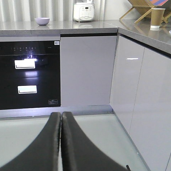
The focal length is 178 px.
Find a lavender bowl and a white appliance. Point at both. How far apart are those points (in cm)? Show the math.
Lavender bowl: pixel (42, 21), depth ≈ 153.1 cm
White appliance: pixel (83, 12), depth ≈ 173.6 cm
Difference in the image plane ≈ 40.8 cm
Depth difference = 173.6 − 153.1 = 20.5 cm
Straight-line distance = √(difference in the image plane² + depth difference²) = √(40.8² + 20.5²) = 45.7 cm
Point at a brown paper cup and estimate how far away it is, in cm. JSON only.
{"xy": [157, 18], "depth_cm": 126.1}
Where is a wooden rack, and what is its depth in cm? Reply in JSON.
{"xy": [142, 8], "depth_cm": 168.8}
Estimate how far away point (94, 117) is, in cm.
169.3
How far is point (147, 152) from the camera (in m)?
1.059
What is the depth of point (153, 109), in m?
0.976
